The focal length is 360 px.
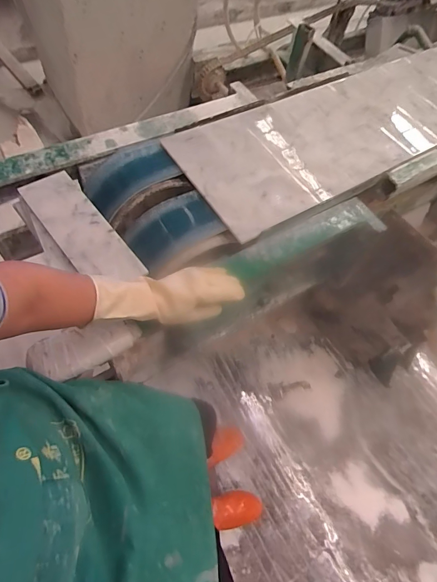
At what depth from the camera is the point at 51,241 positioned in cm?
67.3

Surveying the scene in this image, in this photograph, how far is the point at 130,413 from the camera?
55.9 centimetres

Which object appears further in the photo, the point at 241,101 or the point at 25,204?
the point at 241,101

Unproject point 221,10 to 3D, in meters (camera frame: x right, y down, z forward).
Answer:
(0.016, -1.806, 2.345)

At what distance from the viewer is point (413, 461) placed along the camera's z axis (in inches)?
52.01

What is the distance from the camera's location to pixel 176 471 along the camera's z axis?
2.036 feet

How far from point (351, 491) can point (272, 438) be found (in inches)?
11.25

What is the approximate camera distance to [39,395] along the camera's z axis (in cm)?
49.0

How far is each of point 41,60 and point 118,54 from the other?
775 mm

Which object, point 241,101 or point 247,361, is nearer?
point 241,101

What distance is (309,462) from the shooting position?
47.92 inches

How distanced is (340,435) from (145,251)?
3.146ft

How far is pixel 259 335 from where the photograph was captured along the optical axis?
4.623ft

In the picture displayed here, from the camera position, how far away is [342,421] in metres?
1.25

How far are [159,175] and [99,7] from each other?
975 mm

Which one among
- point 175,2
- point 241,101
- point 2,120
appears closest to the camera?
point 241,101

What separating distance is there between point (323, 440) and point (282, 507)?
25.1cm

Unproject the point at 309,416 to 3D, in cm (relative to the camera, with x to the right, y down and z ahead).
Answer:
(32.6, 44.7, 129.7)

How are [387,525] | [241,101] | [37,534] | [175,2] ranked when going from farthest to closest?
1. [175,2]
2. [387,525]
3. [241,101]
4. [37,534]

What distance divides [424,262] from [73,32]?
4.654ft

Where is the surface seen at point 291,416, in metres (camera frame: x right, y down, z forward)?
(0.262, 0.451, 1.305)

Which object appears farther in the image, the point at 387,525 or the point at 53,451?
the point at 387,525

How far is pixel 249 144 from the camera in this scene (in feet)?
2.60
